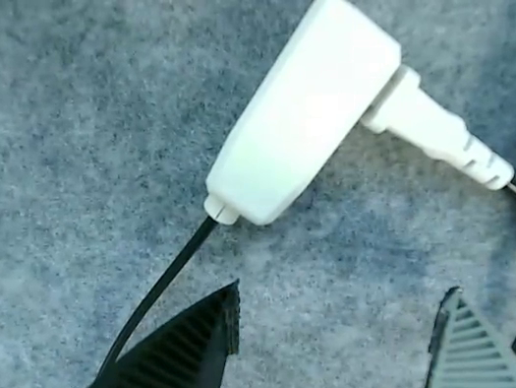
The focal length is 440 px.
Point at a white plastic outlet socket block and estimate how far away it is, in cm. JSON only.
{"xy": [336, 61], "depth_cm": 9.1}
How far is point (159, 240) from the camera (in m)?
0.144
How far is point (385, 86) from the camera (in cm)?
9.6
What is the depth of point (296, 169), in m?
0.101
